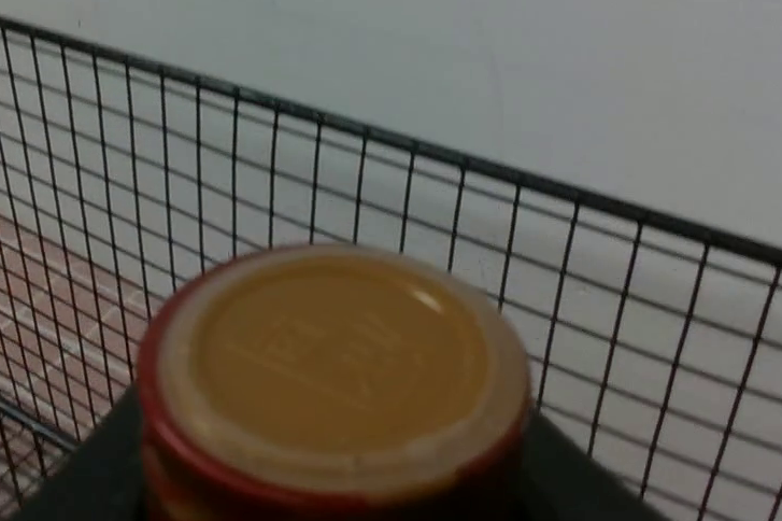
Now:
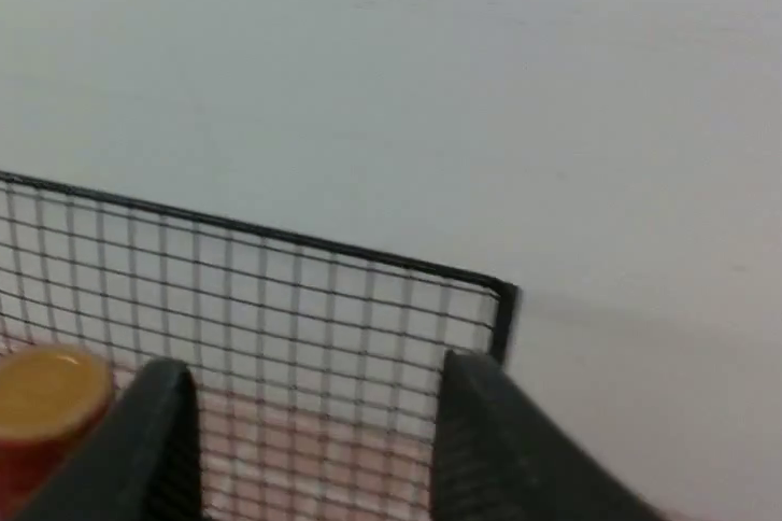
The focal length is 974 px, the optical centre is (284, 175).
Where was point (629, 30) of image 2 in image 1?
out of view
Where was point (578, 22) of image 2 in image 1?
out of view
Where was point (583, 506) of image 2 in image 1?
on the gripper
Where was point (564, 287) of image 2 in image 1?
out of view
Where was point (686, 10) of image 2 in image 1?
out of view
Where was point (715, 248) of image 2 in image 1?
out of view
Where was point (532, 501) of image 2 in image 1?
on the gripper
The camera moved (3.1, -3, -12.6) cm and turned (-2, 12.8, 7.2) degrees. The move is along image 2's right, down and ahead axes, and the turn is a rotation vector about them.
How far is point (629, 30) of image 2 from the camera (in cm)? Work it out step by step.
Match in image 1: out of view, so can't triangulate
Estimated depth ≈ 38.8 cm
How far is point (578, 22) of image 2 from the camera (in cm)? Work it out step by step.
Match in image 1: out of view, so can't triangulate
Estimated depth ≈ 39.4 cm
